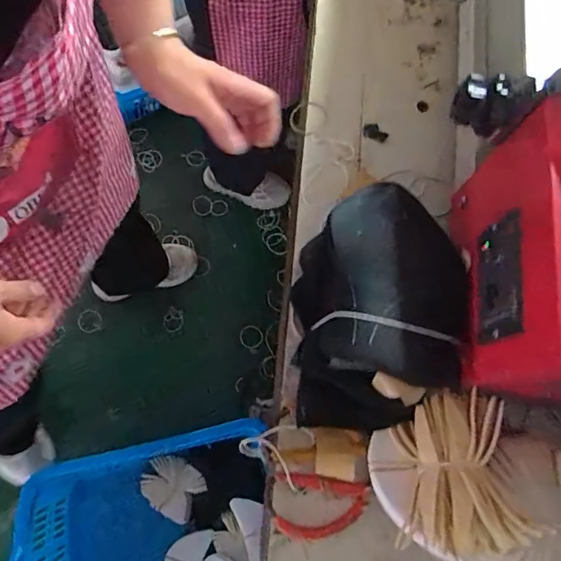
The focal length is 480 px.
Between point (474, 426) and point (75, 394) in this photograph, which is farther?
point (75, 394)

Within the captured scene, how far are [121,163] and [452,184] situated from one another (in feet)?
1.469

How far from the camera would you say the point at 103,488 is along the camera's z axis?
1115 millimetres

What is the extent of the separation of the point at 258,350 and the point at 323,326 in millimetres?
847

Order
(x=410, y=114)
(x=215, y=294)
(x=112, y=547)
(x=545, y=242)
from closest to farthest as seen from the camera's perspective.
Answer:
(x=545, y=242)
(x=410, y=114)
(x=112, y=547)
(x=215, y=294)

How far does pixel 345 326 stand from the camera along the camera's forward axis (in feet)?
1.287

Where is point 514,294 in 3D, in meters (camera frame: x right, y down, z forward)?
(0.174, 0.011, 0.354)

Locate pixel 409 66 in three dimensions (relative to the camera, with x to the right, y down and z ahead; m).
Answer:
(0.162, -0.268, 0.596)

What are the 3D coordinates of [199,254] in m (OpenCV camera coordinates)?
(-0.223, -0.072, 1.311)

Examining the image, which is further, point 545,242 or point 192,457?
point 192,457

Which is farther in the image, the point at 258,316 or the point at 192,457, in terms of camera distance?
the point at 258,316

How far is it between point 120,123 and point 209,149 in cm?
66.9

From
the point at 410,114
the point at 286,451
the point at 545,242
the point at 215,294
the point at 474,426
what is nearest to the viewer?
the point at 545,242

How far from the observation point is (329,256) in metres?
0.421

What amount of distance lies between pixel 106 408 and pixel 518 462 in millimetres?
1017

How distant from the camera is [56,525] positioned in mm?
1017

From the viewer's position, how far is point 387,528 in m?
0.435

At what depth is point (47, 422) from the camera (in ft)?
3.631

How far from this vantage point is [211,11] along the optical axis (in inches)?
27.83

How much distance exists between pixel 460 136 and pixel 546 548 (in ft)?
1.315

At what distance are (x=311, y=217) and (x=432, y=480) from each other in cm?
27.8

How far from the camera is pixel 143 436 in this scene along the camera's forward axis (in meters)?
1.172

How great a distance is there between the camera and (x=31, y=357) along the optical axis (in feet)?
1.959
